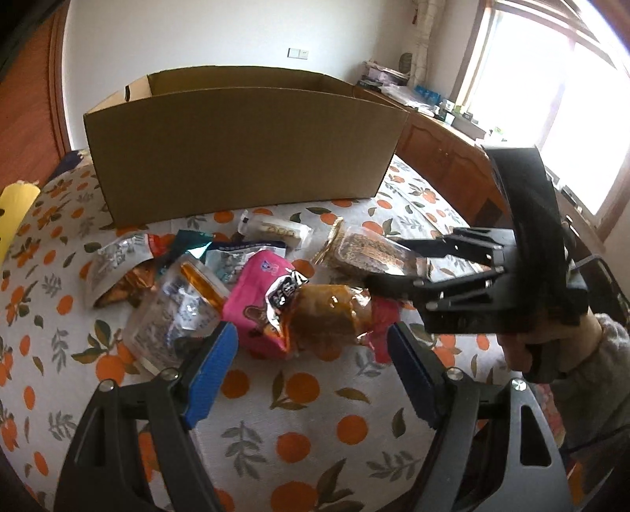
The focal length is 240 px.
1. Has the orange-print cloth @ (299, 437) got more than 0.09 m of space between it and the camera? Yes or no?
yes
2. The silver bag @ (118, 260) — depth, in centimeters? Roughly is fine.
approximately 14 cm
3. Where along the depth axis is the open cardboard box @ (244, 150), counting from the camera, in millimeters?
approximately 182 mm
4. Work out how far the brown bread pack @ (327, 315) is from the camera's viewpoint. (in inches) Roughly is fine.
approximately 6 in
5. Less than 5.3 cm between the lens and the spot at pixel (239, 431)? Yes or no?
no
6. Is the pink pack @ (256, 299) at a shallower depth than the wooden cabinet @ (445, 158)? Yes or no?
yes
